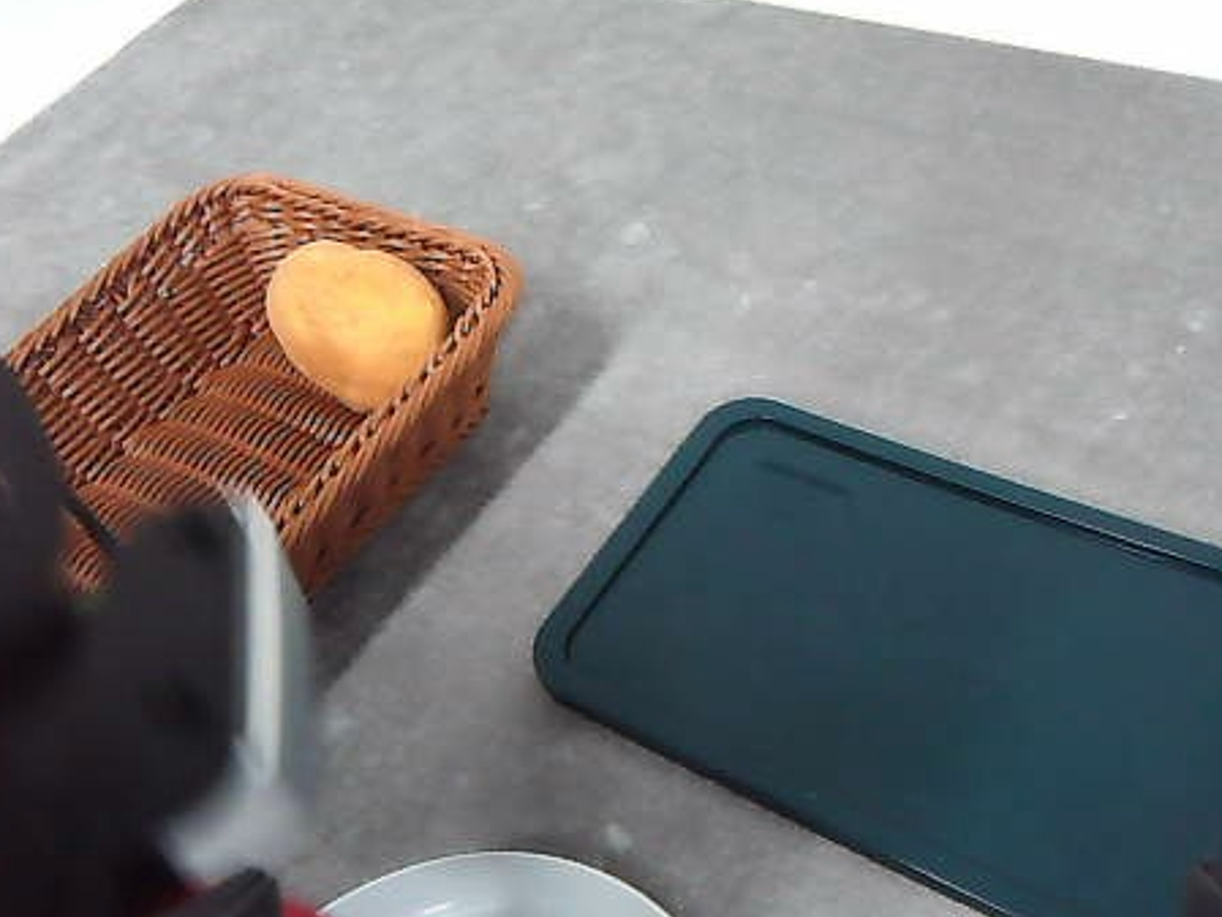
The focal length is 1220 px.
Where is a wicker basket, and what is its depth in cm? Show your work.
Pixel: (167, 401)
Edge pixels: (63, 304), (463, 437)
Apparent size = √((463 − 63)² + (437 − 304)²) = 422 px
Physical size ≈ 18.8 cm
Distance from the camera = focal length × physical size ÷ apparent size = 1220 × 18.8 ÷ 422 = 54.4 cm
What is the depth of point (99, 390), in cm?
55.7
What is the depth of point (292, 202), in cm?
57.4
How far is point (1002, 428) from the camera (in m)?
0.511
